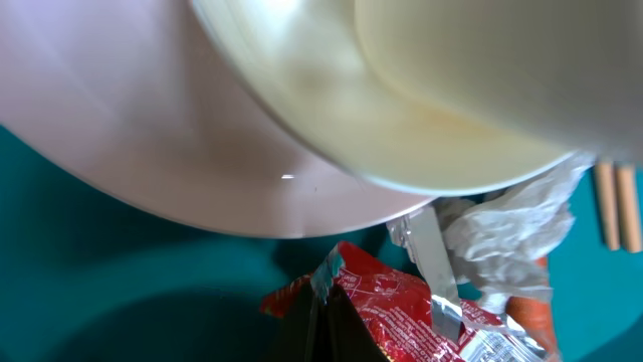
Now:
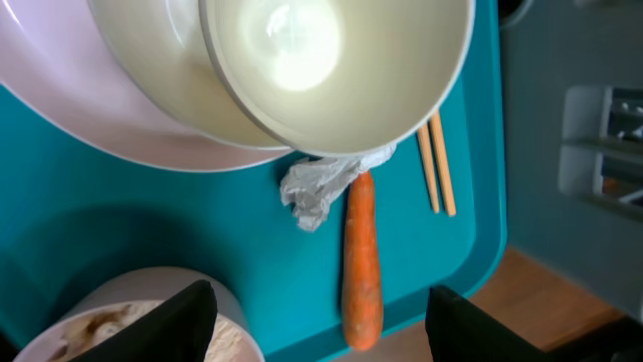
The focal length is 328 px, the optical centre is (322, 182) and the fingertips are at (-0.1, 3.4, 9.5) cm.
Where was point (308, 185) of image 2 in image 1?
[504, 241]
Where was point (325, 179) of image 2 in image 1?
[526, 231]
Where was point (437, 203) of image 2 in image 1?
[615, 238]
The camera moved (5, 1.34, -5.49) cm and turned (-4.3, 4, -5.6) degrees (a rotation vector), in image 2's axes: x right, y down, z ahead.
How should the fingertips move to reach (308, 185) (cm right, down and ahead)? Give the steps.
Same point in image 1: (504, 241)
Lens distortion: small
Without the rotation = (504, 241) rotated by (4.3, -4, 5.6) degrees = (468, 230)
Shift in x = 468 - 308 = 160 px
Pixels from centre = 468 - 322 = 146 px
Depth = (focal length × move right - pixels from centre × move ahead) / shift = (328 × 5 - 146 × (-5.49)) / 160 = (1640 - (-801.54)) / 160 = 2441.54 / 160 = 15.3 cm
Right of the camera = (x - centre x) × depth / focal length = (308 - 322) × 15.3 / 328 = -0.7 cm
Down from the camera = (y - centre y) × depth / focal length = (185 - 182) × 15.3 / 328 = 0.1 cm
Offset = (right, down, depth) - fingertips = (-0.7, 0.1, 15.3) - (-0.1, 3.4, 9.5) = (-0.6, -3.3, 5.8) cm
Is that point where the fingertips would close? no
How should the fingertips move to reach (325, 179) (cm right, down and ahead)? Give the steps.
Same point in image 1: (526, 231)
Lens distortion: small
Without the rotation = (526, 231) rotated by (4.3, -4, 5.6) degrees = (489, 222)
Shift in x = 489 - 325 = 164 px
Pixels from centre = 489 - 322 = 167 px
Depth = (focal length × move right - pixels from centre × move ahead) / shift = (328 × 5 - 167 × (-5.49)) / 164 = (1640 - (-916.83)) / 164 = 2556.83 / 164 = 15.6 cm
Right of the camera = (x - centre x) × depth / focal length = (325 - 322) × 15.6 / 328 = 0.1 cm
Down from the camera = (y - centre y) × depth / focal length = (179 - 182) × 15.6 / 328 = -0.1 cm
Offset = (right, down, depth) - fingertips = (0.1, -0.1, 15.6) - (-0.1, 3.4, 9.5) = (0.2, -3.5, 6.1) cm
Is that point where the fingertips would close? no
